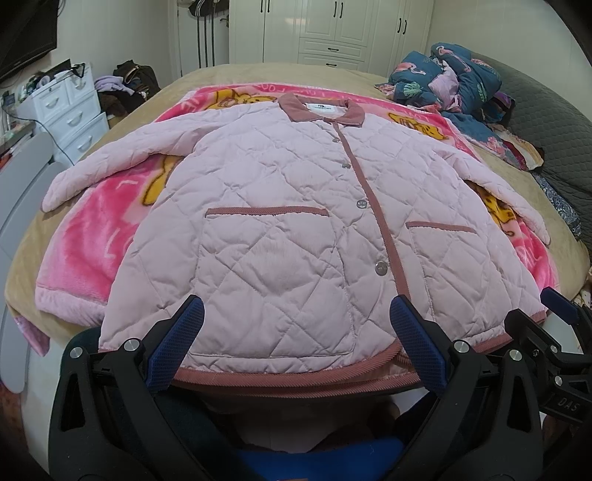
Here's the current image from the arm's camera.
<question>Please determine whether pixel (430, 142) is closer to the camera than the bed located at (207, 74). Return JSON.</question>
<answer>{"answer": true}</answer>
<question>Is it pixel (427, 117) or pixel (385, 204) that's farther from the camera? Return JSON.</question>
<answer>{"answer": "pixel (427, 117)"}</answer>
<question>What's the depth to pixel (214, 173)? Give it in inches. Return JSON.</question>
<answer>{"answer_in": 12.3}</answer>
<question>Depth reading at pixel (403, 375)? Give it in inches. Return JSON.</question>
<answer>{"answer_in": 7.0}</answer>
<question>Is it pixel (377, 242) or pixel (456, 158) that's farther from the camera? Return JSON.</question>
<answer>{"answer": "pixel (456, 158)"}</answer>
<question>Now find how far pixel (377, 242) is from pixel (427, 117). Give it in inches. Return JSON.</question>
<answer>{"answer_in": 33.5}</answer>
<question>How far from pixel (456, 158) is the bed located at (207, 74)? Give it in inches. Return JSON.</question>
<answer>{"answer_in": 53.3}</answer>
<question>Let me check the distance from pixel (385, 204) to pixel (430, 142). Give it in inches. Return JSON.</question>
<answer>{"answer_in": 12.4}</answer>
